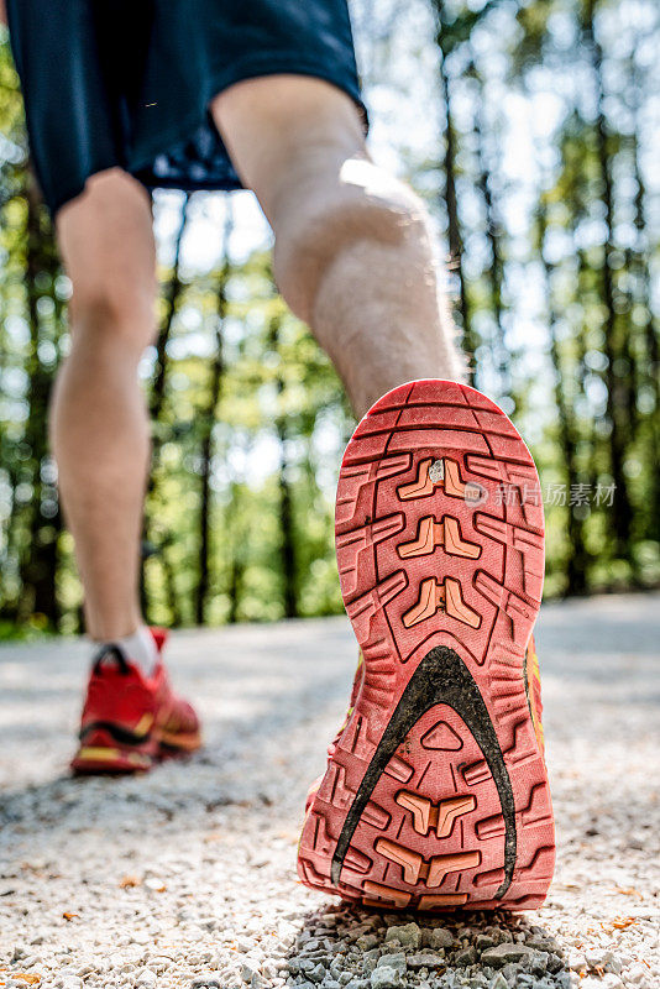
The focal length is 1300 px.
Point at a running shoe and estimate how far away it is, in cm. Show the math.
Position in the image: (439, 666)
Endpoints: (431, 908), (443, 381)
Span in the image = sqrt((443 - 431)^2 + (908 - 381)^2) = 527 px
Real span: about 27.0 cm
Depth = focal length * real span / span in the image = 1300 * 27.0 / 527 = 66.6 cm
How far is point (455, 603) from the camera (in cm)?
66.4
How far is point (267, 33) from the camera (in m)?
0.783
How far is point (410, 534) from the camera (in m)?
0.666
